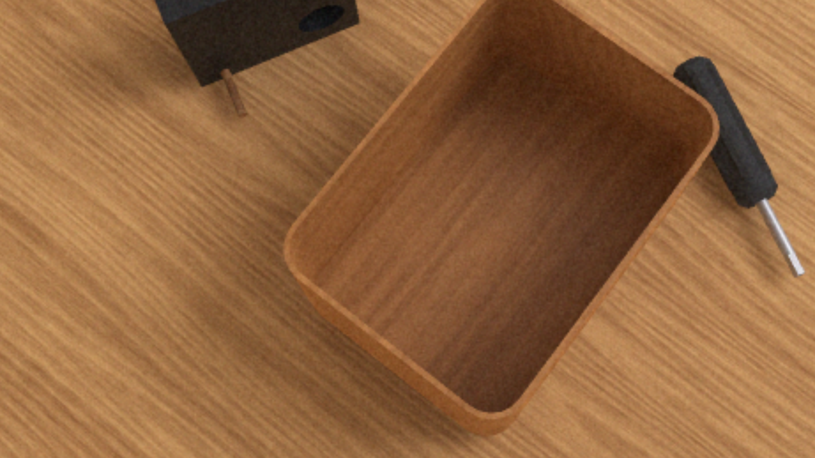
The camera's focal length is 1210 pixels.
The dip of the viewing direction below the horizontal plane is 76°.
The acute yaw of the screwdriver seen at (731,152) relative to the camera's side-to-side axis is 67°.
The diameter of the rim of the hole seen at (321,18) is 2 centimetres.
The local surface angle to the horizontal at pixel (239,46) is 90°.
